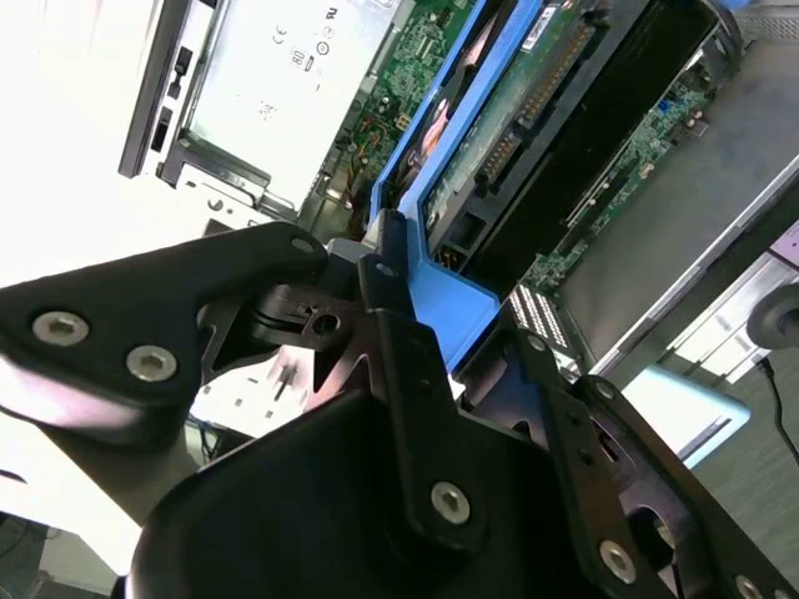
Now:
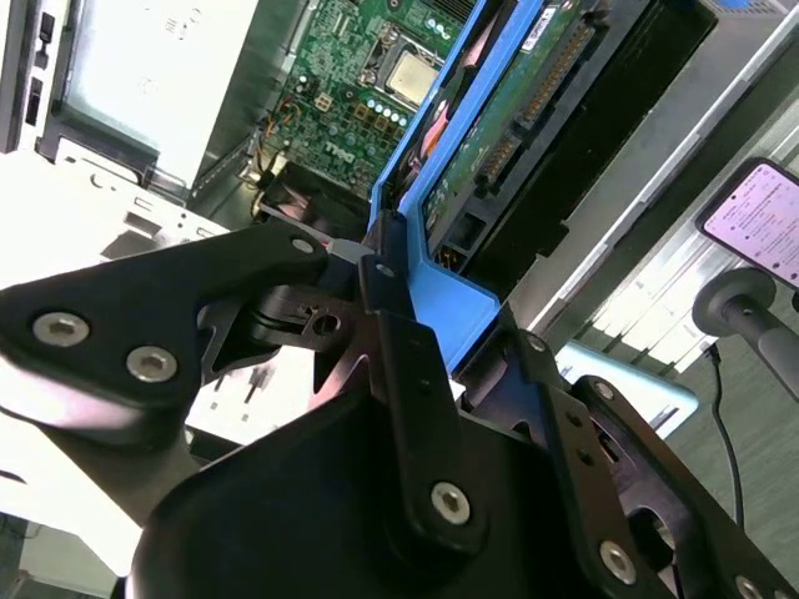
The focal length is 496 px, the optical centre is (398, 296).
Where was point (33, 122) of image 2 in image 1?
[158, 149]
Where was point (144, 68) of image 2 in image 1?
[267, 96]
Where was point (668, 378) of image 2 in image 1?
[719, 389]
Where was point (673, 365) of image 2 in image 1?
[725, 376]
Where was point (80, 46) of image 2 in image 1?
[208, 77]
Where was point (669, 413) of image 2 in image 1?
[721, 424]
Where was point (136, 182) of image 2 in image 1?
[250, 205]
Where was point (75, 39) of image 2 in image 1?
[205, 70]
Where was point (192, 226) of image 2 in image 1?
hidden
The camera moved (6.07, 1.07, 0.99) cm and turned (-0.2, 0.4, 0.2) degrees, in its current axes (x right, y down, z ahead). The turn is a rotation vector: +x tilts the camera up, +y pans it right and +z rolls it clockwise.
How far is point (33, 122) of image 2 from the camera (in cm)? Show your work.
Match in image 1: (158, 149)
Lens distortion: small
Corrected for the turn = (158, 149) rotated by (0.2, -0.4, -0.2) degrees = (153, 147)
Disparity in x = 153 - 33 = 120 px
Pixels from centre = 153 - 398 = -245 px
Depth = (focal length * move right - pixels from centre * move ahead) / disparity = (496 * 6.07 - (-245) * 0.99) / 120 = (3010.72 - (-242.55)) / 120 = 3253.27 / 120 = 27.1 cm
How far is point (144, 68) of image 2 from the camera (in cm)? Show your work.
Match in image 1: (267, 96)
Lens distortion: small
Corrected for the turn = (267, 96) rotated by (0.2, -0.4, -0.2) degrees = (262, 94)
Disparity in x = 262 - 144 = 118 px
Pixels from centre = 262 - 398 = -136 px
Depth = (focal length * move right - pixels from centre * move ahead) / disparity = (496 * 6.07 - (-136) * 0.99) / 118 = (3010.72 - (-134.64)) / 118 = 3145.36 / 118 = 26.7 cm
